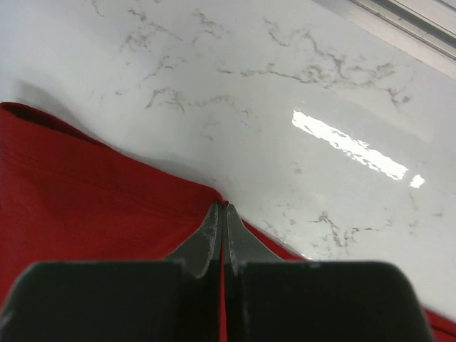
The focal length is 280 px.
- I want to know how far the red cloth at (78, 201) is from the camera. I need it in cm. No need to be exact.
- 16 cm.
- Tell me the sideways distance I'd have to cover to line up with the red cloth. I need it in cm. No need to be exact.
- Left by 8 cm.
